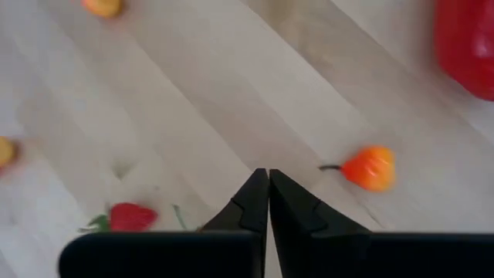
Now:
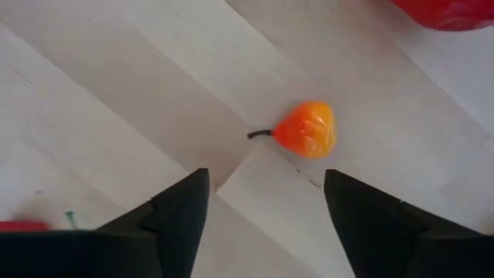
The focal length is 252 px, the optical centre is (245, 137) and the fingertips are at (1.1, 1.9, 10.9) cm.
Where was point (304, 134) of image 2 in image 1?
[369, 170]
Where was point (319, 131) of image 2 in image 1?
[383, 169]
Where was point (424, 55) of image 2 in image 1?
[481, 120]
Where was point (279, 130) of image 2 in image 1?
[347, 166]
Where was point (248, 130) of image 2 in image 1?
[320, 163]
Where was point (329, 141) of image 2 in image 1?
[390, 178]
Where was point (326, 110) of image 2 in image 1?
[389, 153]
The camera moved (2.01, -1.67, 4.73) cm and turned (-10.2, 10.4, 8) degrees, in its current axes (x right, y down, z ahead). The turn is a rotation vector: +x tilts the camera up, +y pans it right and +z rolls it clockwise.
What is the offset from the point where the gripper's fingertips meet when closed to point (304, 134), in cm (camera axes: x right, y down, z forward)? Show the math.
Same point in image 1: (369, 170)
Lens distortion: small
Corrected for the turn = (369, 170) rotated by (10.2, -10.4, -8) degrees = (316, 111)
Disparity in y = 111 - 134 = -23 px
Pixels from centre = 111 - 137 = -26 px
Depth = (focal length * move down - pixels from centre * move ahead) / disparity = (252 * (-1.67) - (-26) * 4.73) / (-23) = (-420.84 - (-122.98)) / (-23) = -297.86 / (-23) = 13.0 cm
Right of the camera = (x - centre x) * depth / focal length = (304 - 245) * 13.0 / 252 = 3.0 cm
Down from the camera = (y - centre y) * depth / focal length = (134 - 137) * 13.0 / 252 = -0.2 cm
Offset = (right, down, depth) - fingertips = (3.0, -0.2, 13.0) - (1.1, 1.9, 10.9) = (1.9, -2.1, 2.1) cm
Between the fingers? no
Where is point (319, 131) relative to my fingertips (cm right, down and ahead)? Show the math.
Same point in image 1: (383, 169)
Lens distortion: small
Corrected for the turn = (383, 169) rotated by (10.2, -10.4, -8) degrees = (328, 108)
Disparity in y = 108 - 131 = -23 px
Pixels from centre = 108 - 137 = -29 px
Depth = (focal length * move down - pixels from centre * move ahead) / disparity = (252 * (-1.67) - (-29) * 4.73) / (-23) = (-420.84 - (-137.17)) / (-23) = -283.67 / (-23) = 12.3 cm
Right of the camera = (x - centre x) * depth / focal length = (319 - 245) * 12.3 / 252 = 3.6 cm
Down from the camera = (y - centre y) * depth / focal length = (131 - 137) * 12.3 / 252 = -0.3 cm
Offset = (right, down, depth) - fingertips = (3.6, -0.3, 12.3) - (1.1, 1.9, 10.9) = (2.5, -2.2, 1.4) cm
Between the fingers? no
